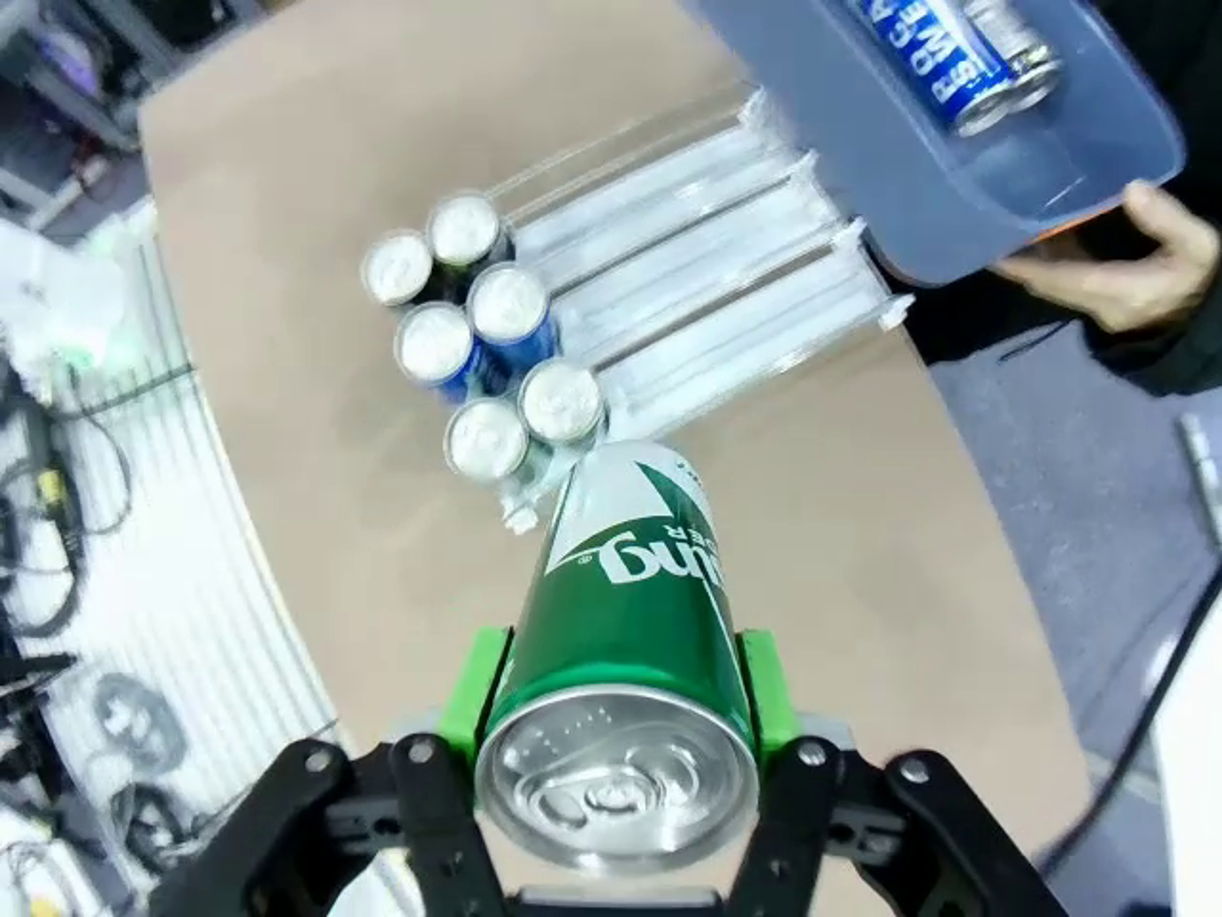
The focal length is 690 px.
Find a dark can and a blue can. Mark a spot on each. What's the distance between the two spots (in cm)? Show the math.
Dark can: at (468, 237), depth ≈ 44.6 cm
Blue can: at (510, 304), depth ≈ 42.3 cm
Gap across the image ≈ 6.5 cm
Depth gap = 44.6 − 42.3 = 2.3 cm
Total distance = √(gap across the image² + depth gap²) = √(6.5² + 2.3²) = 6.9 cm
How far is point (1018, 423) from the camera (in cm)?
147.2
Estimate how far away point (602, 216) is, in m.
0.566
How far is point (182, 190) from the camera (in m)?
0.595
